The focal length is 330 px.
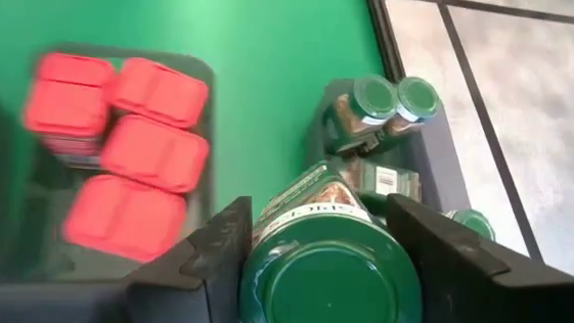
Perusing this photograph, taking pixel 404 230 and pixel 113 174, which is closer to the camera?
pixel 404 230

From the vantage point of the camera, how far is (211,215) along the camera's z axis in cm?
34.9

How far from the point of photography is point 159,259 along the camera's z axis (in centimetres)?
6.6

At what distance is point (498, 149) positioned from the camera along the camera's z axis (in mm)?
1769

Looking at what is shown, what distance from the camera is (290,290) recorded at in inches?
3.08

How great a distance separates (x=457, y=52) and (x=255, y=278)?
2.261m

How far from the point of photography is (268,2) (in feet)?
1.596

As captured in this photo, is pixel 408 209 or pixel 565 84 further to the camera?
pixel 565 84

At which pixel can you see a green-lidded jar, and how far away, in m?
(325, 286), 0.078 m

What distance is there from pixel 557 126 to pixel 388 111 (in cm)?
230.3

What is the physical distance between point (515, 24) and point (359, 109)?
8.717ft

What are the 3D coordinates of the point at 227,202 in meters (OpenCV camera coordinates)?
(-0.064, 0.045, 0.360)

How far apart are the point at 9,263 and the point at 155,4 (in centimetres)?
32.8

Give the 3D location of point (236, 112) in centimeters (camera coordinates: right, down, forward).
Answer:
(-6.1, -5.9, 40.4)

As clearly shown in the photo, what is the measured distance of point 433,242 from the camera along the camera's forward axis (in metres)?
0.079

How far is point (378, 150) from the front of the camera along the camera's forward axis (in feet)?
1.188

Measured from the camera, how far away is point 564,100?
2.129 meters

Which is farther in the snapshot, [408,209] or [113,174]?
[113,174]
